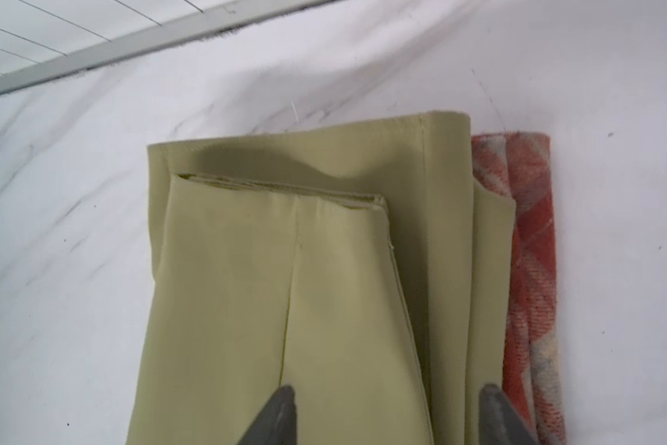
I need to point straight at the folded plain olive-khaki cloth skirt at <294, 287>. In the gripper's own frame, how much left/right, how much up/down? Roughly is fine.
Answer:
Left by 45 mm / down by 36 mm
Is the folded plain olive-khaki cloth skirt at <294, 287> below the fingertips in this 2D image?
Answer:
No
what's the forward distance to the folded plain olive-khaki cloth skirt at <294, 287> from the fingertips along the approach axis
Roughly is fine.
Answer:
83 mm
